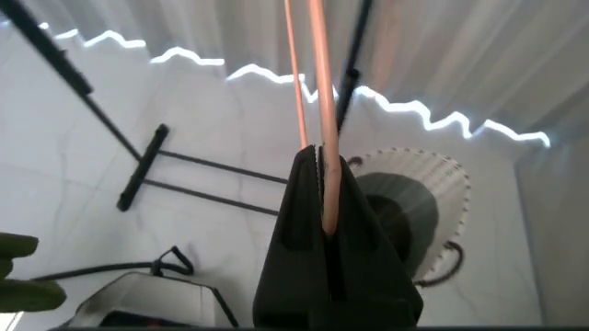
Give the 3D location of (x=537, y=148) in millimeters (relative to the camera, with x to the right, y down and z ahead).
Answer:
(1142, -81, 1354)

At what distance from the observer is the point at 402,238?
104.0cm

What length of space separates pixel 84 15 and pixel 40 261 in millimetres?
1160

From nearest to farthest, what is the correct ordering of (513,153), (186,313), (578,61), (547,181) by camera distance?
(186,313), (578,61), (547,181), (513,153)

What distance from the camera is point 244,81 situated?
1.478 metres

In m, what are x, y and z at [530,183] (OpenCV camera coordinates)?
(1.024, 0.074, 1.247)

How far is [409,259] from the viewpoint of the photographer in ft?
3.063

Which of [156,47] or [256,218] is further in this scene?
[156,47]

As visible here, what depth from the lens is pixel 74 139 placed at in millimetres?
1306

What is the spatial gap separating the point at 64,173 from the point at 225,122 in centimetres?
69.7

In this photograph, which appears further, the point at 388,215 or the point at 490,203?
the point at 490,203

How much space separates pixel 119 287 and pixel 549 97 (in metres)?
1.659

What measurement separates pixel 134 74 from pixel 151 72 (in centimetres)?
8.0

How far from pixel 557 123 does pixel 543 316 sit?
79.4 cm

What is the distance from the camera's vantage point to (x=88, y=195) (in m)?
1.199

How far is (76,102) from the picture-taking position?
1.384 meters

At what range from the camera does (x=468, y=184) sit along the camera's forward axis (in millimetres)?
775

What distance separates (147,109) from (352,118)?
0.961 meters

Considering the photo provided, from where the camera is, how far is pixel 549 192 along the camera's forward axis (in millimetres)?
1154

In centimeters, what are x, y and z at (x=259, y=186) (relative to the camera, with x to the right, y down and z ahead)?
(-12.5, 8.4, 124.3)

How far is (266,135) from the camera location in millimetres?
1353

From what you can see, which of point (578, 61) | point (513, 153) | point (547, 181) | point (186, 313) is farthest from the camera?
point (513, 153)

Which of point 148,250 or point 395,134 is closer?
point 148,250
